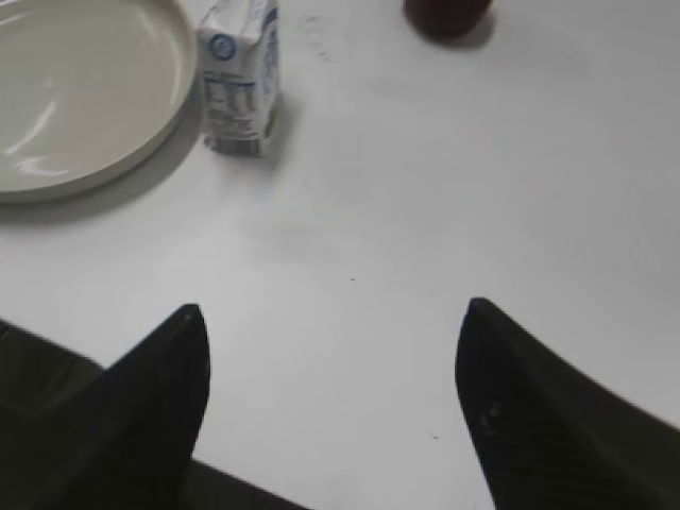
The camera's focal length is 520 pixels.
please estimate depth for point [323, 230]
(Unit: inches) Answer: About 12.9 inches from the camera.
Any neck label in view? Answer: no
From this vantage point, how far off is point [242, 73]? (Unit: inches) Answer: 11.2 inches from the camera.
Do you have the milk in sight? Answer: yes
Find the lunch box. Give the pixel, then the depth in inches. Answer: This photo doesn't show any lunch box.
